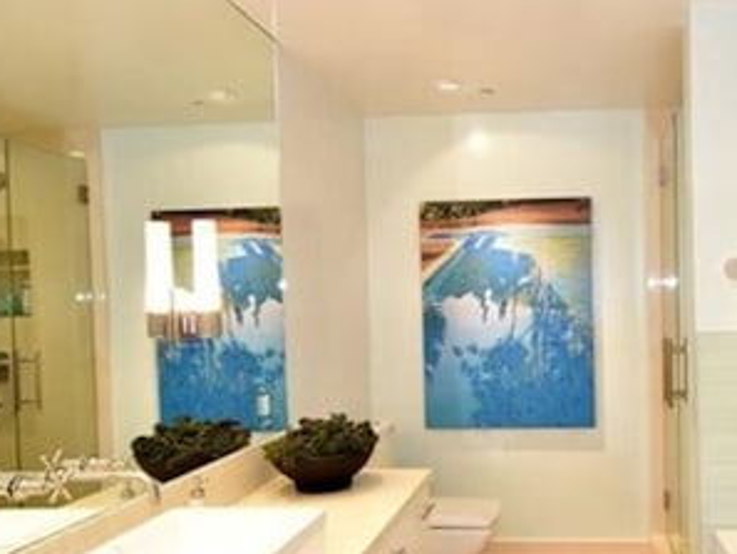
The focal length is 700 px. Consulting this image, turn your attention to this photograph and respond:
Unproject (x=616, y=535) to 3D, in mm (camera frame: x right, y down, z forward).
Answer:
(1327, 1387, 3500)

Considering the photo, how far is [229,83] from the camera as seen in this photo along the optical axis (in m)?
2.57

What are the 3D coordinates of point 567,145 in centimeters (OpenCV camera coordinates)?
(106, -69, 364)

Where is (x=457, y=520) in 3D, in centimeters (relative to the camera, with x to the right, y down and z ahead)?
(42, 113, 317)

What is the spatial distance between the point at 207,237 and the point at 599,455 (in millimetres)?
2319

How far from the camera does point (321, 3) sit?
247 cm

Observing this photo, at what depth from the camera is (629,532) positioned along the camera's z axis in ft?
11.4

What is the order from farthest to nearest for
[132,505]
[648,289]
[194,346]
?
1. [648,289]
2. [194,346]
3. [132,505]

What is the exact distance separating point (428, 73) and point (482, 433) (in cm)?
185

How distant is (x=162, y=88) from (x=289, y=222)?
78 centimetres

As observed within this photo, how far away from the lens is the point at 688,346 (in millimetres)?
2383

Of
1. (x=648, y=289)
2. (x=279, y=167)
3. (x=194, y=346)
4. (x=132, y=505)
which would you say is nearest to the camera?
(x=132, y=505)

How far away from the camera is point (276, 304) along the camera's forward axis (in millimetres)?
2732

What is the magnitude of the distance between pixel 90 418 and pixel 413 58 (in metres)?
1.84

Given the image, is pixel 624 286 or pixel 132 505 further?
pixel 624 286

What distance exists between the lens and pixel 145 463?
2.04 meters

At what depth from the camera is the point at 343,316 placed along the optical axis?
138 inches

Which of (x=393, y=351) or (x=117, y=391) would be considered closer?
(x=117, y=391)

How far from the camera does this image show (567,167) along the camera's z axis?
363cm

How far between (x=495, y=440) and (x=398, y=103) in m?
1.82

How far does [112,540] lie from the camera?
5.73 feet

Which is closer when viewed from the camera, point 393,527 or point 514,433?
point 393,527

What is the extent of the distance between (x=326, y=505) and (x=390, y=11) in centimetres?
165
